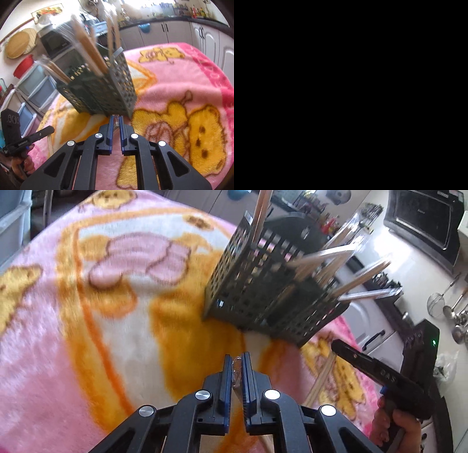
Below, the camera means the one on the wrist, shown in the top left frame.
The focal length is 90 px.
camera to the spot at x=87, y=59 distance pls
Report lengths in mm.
It's roughly 87 mm from the lens.

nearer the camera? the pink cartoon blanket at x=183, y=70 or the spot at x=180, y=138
The spot at x=180, y=138 is closer.

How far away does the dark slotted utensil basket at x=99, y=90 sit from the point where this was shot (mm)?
The depth is 146 mm.

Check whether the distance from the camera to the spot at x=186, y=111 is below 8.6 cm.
No.

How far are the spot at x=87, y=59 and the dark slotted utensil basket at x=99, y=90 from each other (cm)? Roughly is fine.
About 7 cm apart.

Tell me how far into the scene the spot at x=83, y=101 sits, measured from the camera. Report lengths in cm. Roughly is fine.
Depth: 20 cm.

